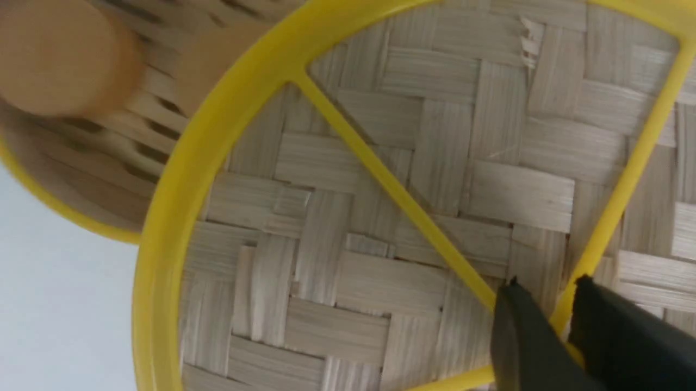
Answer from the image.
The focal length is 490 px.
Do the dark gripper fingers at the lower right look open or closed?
They look closed or nearly closed, with their tips close together.

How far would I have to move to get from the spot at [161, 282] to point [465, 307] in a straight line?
It comes to 8.7 centimetres.

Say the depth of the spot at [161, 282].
The camera is 14.3 centimetres from the spot at [161, 282].

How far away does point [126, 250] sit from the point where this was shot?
Roughly 31.4 centimetres.

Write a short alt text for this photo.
A close-up of a round woven item with a rim and spokes, with dark gripper fingers at its lower right and blurry round objects behind it.

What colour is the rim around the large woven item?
Yellow

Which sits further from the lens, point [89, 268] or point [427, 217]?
Point [89, 268], by depth.

